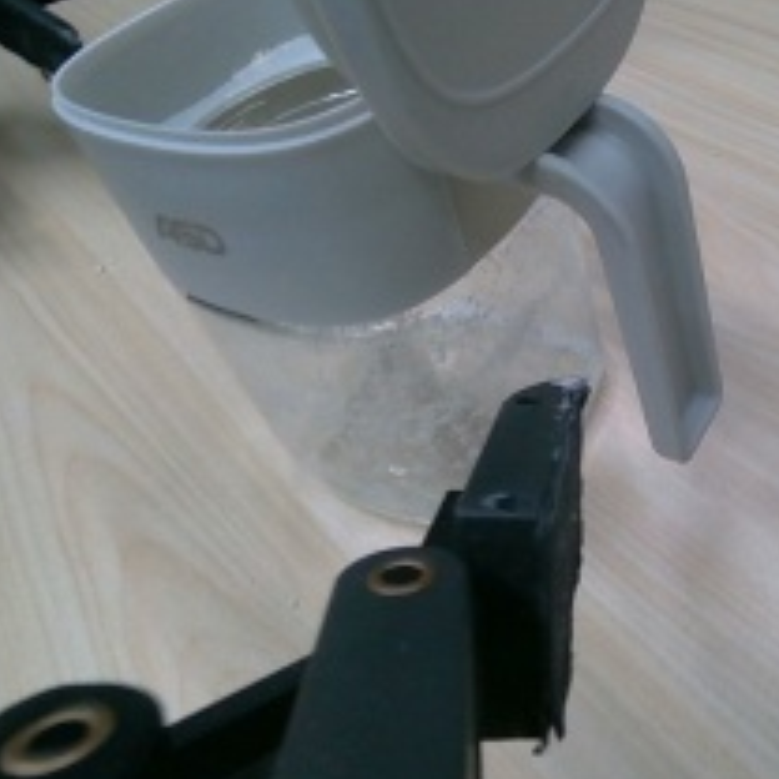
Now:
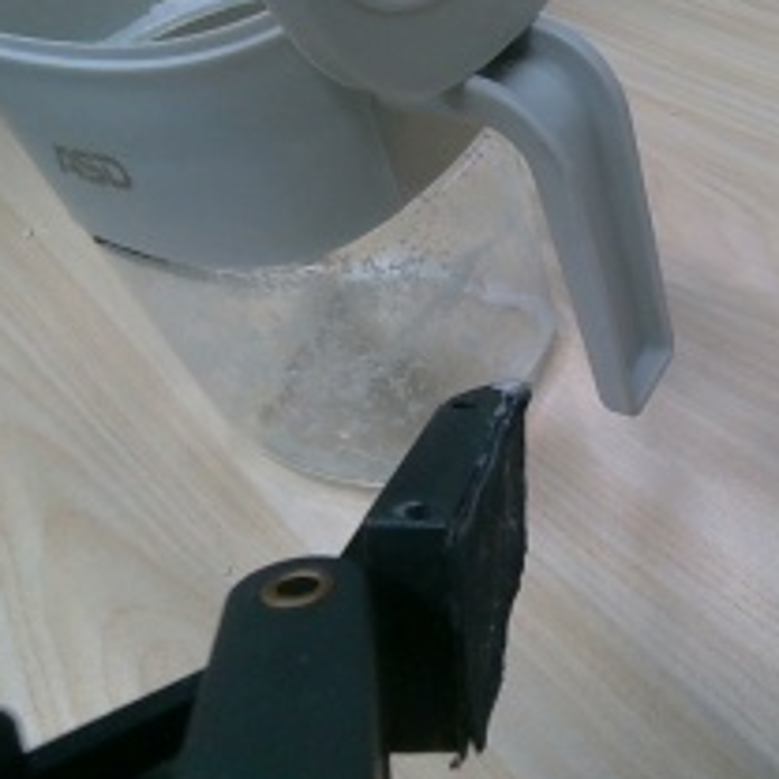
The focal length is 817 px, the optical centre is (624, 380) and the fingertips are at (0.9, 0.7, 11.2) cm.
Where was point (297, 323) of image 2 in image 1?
[368, 375]
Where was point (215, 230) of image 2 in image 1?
[298, 291]
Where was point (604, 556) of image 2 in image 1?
[654, 595]
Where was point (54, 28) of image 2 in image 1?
[153, 103]
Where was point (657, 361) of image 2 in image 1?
[706, 408]
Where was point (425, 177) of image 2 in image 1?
[491, 239]
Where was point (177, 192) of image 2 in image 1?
[266, 258]
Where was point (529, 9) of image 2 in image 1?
[595, 88]
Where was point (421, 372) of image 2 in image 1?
[482, 419]
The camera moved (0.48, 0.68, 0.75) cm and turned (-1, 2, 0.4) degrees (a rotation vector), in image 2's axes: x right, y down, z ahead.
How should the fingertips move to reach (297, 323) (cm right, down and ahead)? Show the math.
Match in image 1: (368, 375)
Lens distortion: small
Corrected for the turn = (368, 375) rotated by (1, -2, -0.4) degrees = (336, 363)
Disparity in y = 363 - 323 = 40 px
Pixels from centre = 363 - 380 = -17 px
Depth = (focal length * move down - pixels from centre * move ahead) / disparity = (817 * 0.68 - (-17) * 0.75) / 40 = (555.56 - (-12.75)) / 40 = 568.31 / 40 = 14.2 cm
Right of the camera = (x - centre x) * depth / focal length = (297 - 624) * 14.2 / 817 = -5.7 cm
Down from the camera = (y - centre y) * depth / focal length = (323 - 380) * 14.2 / 817 = -1.0 cm
Offset = (right, down, depth) - fingertips = (-5.7, -1.0, 14.2) - (0.9, 0.7, 11.2) = (-6.6, -1.7, 3.0) cm
Between the fingers? no
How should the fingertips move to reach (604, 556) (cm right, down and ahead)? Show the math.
Match in image 1: (654, 595)
Lens distortion: small
Corrected for the turn = (654, 595) rotated by (1, -2, -0.4) degrees = (627, 580)
Disparity in y = 580 - 556 = 24 px
Pixels from centre = 580 - 380 = 200 px
Depth = (focal length * move down - pixels from centre * move ahead) / disparity = (817 * 0.68 - 200 * 0.75) / 24 = (555.56 - 150) / 24 = 405.56 / 24 = 16.9 cm
Right of the camera = (x - centre x) * depth / focal length = (604 - 624) * 16.9 / 817 = -0.4 cm
Down from the camera = (y - centre y) * depth / focal length = (556 - 380) * 16.9 / 817 = 3.6 cm
Offset = (right, down, depth) - fingertips = (-0.4, 3.6, 16.9) - (0.9, 0.7, 11.2) = (-1.3, 2.9, 5.7) cm
Between the fingers? no
